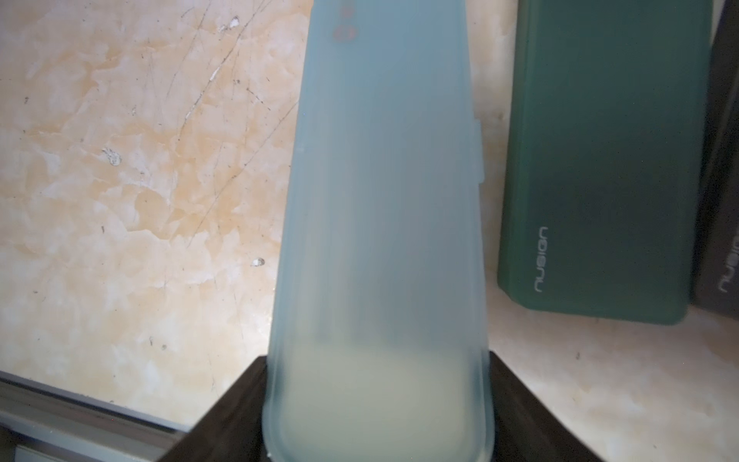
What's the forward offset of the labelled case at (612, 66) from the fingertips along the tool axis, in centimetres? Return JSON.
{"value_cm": 6.7}
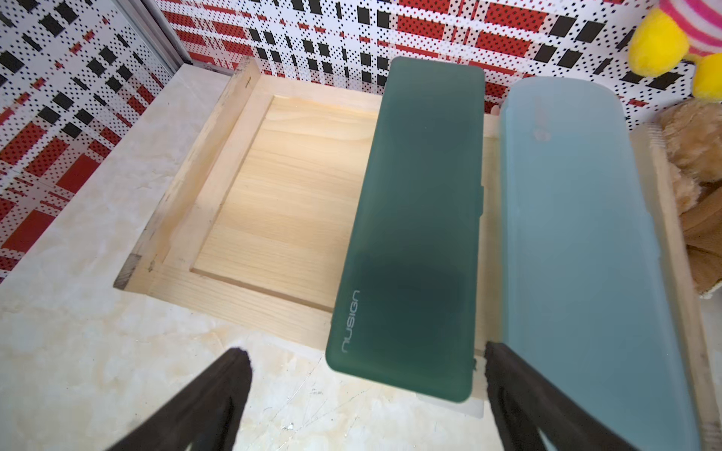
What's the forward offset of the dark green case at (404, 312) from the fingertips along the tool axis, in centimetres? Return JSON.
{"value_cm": 3.5}
